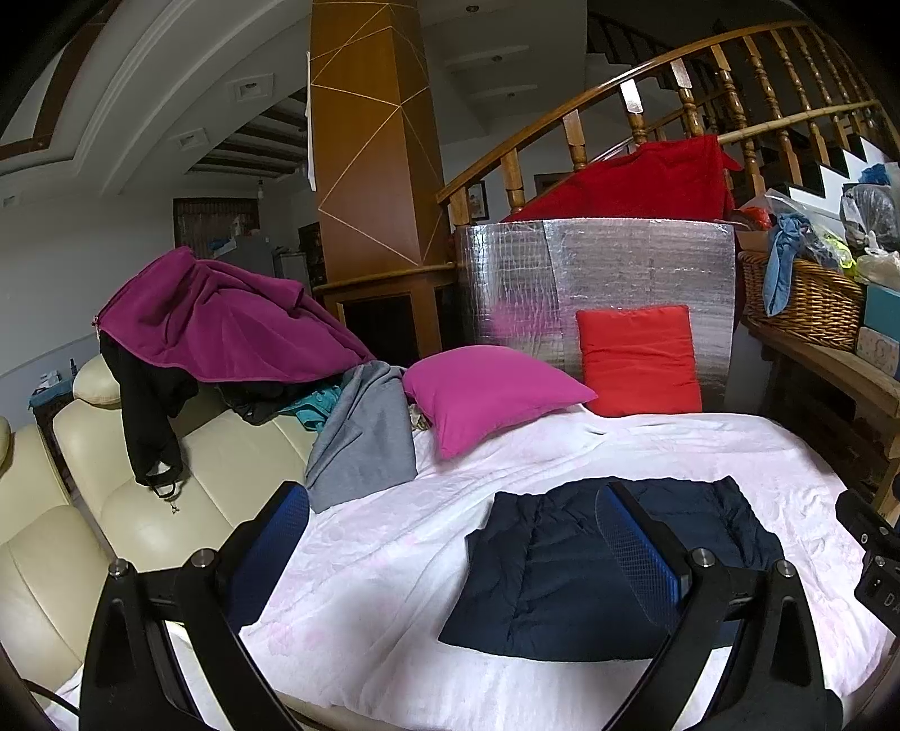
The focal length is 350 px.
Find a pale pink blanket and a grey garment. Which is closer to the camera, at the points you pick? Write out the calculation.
Pale pink blanket: pixel (366, 591), depth ~ 46.6 cm
Grey garment: pixel (366, 439), depth ~ 80.4 cm
Comparison: 46.6 < 80.4
Answer: pale pink blanket
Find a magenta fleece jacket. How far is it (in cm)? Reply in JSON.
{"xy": [225, 321], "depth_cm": 59.9}
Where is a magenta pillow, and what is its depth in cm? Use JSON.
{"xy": [490, 394], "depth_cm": 76.6}
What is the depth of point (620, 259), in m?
1.024
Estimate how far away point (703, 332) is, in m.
0.980
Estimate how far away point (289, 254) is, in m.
3.997
